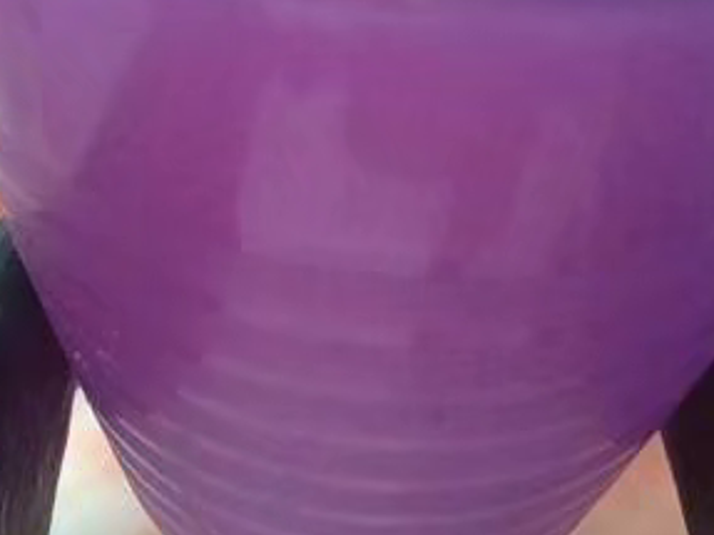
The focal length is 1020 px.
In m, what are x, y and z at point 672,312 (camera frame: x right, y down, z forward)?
(0.019, 0.003, 0.062)

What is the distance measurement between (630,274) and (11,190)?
0.037m

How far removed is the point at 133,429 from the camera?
80mm

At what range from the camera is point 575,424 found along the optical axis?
0.070 metres

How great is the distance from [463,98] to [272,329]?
0.062 feet

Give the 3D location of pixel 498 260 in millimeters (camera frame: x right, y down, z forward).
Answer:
(8, 0, 54)

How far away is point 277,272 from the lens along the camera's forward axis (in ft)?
0.182

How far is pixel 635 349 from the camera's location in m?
0.064

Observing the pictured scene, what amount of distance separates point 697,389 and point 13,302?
0.054 meters

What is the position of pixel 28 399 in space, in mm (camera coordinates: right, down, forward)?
(-25, 10, 76)

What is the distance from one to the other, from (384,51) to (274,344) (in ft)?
0.069

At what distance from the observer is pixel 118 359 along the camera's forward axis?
0.229 ft

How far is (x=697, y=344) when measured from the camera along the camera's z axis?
0.070 metres

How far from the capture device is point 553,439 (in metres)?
0.071

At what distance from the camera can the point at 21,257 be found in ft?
0.241

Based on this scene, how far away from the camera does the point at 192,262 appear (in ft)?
0.186
